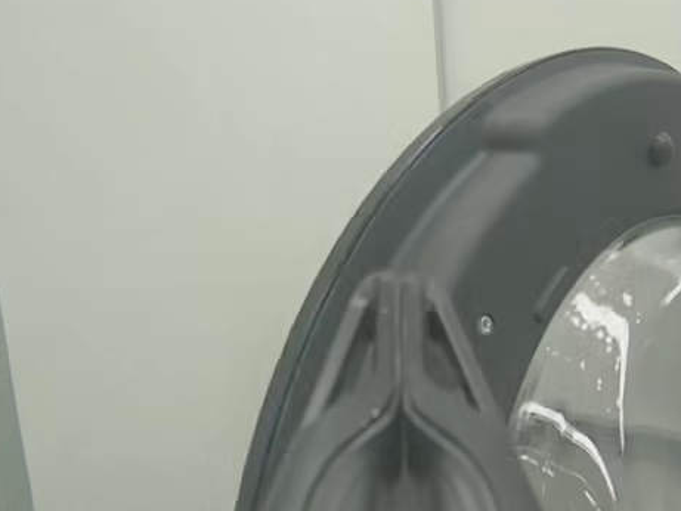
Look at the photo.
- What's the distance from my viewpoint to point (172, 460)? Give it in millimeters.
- 968 mm or so.
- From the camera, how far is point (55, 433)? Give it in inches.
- Around 33.4 in.
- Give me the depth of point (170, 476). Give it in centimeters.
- Point (170, 476) sits about 96.7 cm away.
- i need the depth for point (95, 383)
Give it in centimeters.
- Around 87.9 cm.
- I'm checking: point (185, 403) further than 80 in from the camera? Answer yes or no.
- No
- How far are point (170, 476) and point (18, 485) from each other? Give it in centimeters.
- Looks like 20.1 cm.
